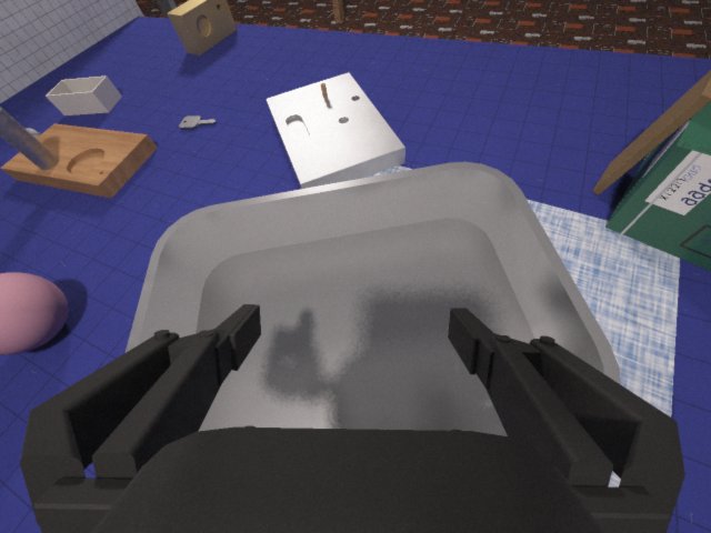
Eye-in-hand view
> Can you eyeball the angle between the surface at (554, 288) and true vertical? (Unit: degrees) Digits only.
0
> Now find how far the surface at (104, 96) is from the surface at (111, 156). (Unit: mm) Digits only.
154
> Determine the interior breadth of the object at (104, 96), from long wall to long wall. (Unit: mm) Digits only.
36
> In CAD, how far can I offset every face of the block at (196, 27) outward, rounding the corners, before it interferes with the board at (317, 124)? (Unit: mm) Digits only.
228
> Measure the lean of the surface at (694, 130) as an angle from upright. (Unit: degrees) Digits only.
90
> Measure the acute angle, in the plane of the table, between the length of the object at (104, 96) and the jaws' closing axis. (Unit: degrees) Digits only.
3
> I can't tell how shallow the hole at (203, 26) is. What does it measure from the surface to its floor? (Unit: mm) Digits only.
5
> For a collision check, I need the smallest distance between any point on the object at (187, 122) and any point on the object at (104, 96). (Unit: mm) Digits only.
130
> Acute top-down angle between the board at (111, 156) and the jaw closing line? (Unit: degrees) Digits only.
17
